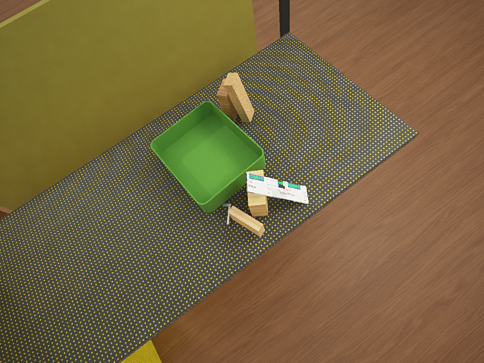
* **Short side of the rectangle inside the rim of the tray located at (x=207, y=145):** 0.224 meters
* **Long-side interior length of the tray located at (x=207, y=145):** 0.265 meters
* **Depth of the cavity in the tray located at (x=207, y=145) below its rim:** 0.066 meters
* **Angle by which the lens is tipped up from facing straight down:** 26°
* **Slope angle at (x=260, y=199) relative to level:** 0°
